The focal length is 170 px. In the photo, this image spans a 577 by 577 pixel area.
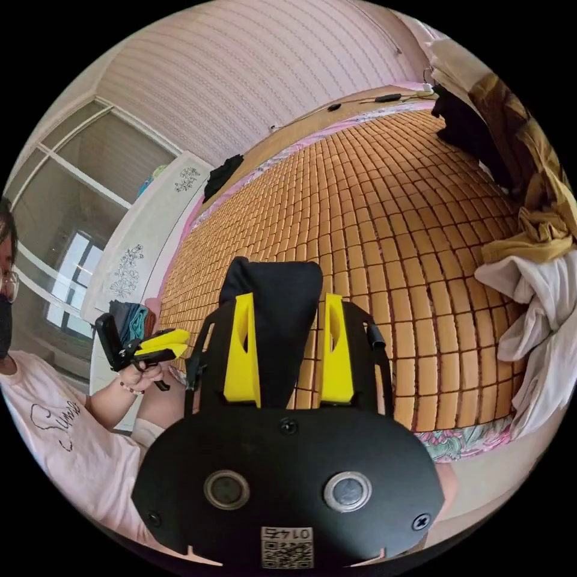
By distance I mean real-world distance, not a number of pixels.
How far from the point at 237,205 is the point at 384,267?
2.140 feet

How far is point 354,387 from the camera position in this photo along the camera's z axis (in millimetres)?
60

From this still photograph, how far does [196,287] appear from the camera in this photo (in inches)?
21.13

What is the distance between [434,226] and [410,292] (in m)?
0.106

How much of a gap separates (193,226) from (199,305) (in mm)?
903

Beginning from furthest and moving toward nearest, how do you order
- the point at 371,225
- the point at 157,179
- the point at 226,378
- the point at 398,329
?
the point at 157,179
the point at 371,225
the point at 398,329
the point at 226,378

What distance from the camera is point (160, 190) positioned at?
3.468 ft

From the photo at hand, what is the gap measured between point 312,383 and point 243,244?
400 mm

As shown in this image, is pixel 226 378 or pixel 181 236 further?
pixel 181 236

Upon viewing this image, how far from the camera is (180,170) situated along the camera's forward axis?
118.7cm

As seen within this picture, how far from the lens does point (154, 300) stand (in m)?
0.773

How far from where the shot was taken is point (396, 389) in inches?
5.41

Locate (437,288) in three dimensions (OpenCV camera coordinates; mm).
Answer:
(167, -8, 148)

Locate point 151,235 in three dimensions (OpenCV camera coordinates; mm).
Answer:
(-1078, -468, 1010)

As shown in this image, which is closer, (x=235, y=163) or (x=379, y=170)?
(x=379, y=170)

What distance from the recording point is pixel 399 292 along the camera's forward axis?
0.174m

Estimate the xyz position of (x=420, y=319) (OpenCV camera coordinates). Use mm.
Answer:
(142, 26, 150)

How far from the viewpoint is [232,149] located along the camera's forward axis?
1314 millimetres

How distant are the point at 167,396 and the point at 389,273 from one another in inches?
26.57

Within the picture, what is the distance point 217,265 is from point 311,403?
464mm

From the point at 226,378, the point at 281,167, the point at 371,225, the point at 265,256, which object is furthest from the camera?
the point at 281,167

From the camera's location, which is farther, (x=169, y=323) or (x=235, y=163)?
(x=235, y=163)

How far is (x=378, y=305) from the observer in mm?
184
